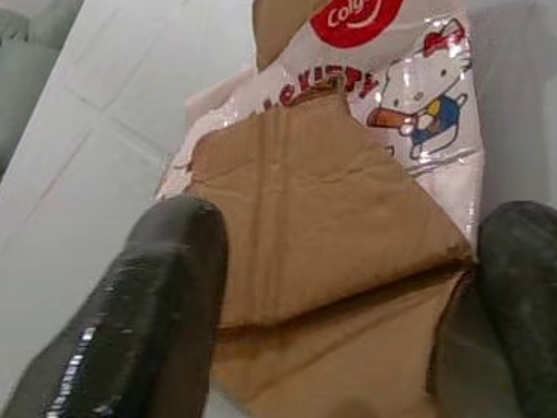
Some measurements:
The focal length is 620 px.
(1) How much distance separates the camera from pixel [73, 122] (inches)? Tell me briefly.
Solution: Somewhere near 12.8 inches.
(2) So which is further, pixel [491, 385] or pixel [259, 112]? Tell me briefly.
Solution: pixel [259, 112]
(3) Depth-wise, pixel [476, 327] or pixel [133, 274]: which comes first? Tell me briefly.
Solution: Pixel [133, 274] is nearer.
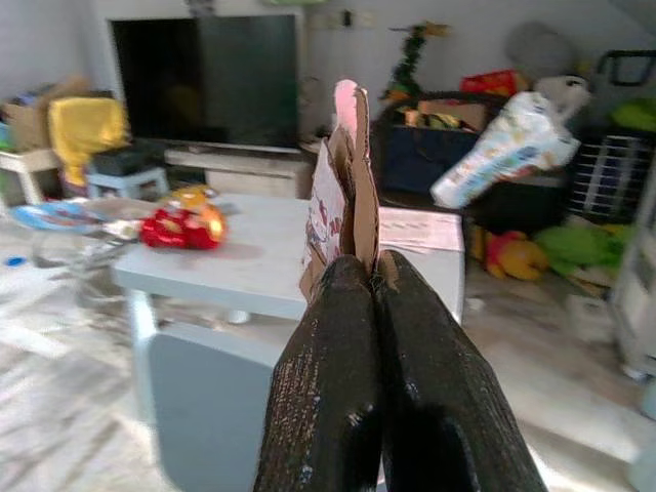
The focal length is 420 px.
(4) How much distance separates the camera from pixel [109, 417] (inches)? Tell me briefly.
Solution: Somewhere near 42.4 inches.
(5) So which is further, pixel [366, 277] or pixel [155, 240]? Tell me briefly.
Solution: pixel [155, 240]
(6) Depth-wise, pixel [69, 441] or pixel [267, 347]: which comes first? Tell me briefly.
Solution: Pixel [267, 347] is nearer.
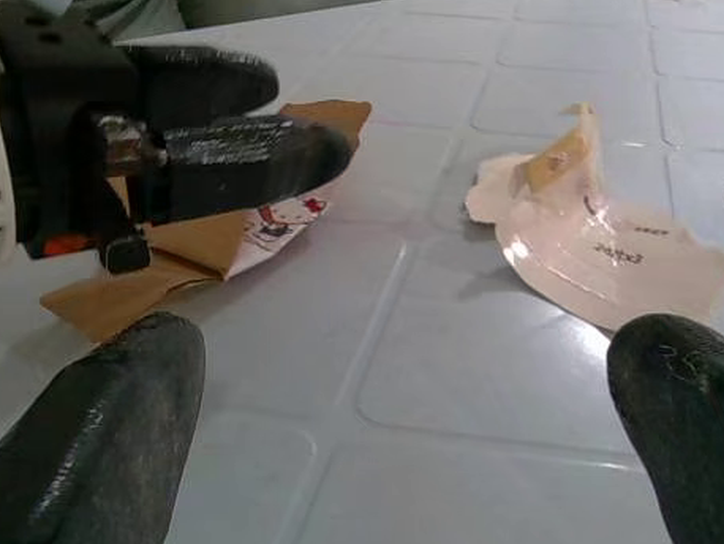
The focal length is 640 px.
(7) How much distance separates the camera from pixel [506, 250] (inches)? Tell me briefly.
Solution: Somewhere near 10.4 inches.
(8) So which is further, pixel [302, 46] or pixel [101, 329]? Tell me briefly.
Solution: pixel [302, 46]
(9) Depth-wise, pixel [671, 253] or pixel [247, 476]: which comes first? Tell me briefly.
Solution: Pixel [247, 476] is nearer.
